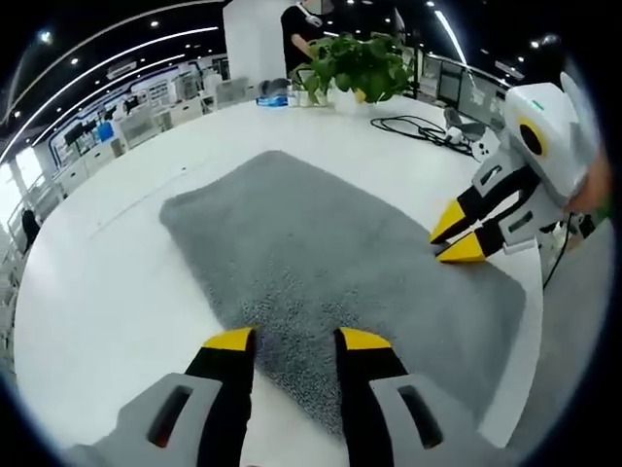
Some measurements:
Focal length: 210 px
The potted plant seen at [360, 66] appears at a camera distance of 16.4 inches.
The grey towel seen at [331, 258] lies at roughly 6.6 inches from the camera.
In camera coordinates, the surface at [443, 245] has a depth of 7.0 inches.
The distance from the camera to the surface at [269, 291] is 5.7 inches.
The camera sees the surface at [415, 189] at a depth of 10.2 inches.
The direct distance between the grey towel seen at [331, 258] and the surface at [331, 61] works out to 23.0 inches.
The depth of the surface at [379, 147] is 14.3 inches.
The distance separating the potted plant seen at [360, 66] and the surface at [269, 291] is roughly 24.1 inches.
